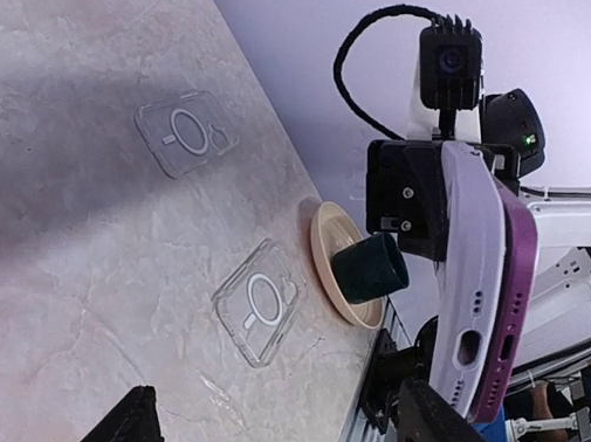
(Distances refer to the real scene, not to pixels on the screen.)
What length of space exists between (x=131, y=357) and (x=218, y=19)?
0.570m

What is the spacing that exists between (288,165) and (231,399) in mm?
389

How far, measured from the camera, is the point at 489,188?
108mm

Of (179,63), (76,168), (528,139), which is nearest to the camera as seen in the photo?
(76,168)

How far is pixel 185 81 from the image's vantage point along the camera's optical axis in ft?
1.477

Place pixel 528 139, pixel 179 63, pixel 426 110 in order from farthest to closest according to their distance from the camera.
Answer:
pixel 179 63 → pixel 528 139 → pixel 426 110

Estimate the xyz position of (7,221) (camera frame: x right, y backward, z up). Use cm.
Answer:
(-16.7, -20.1, -0.2)

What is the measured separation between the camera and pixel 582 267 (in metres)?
0.447

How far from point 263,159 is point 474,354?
0.476 metres

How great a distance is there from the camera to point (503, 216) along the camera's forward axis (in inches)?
3.80

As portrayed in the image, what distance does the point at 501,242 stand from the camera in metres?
0.093

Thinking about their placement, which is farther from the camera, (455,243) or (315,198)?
(315,198)

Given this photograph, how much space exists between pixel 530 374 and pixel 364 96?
0.636m

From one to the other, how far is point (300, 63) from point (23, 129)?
56.4 centimetres

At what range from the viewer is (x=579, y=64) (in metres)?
0.555

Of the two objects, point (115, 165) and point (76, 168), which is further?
point (115, 165)

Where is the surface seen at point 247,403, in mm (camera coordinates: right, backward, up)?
(-38, -321, -153)

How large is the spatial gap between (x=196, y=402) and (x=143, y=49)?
352 millimetres

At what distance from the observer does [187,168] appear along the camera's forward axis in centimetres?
38.8

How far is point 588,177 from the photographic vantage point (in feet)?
1.967

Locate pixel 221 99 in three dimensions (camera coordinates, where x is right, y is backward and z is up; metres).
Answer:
(-0.095, -0.513, 0.156)

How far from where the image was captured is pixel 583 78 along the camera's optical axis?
55.9cm

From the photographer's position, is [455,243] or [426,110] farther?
[426,110]
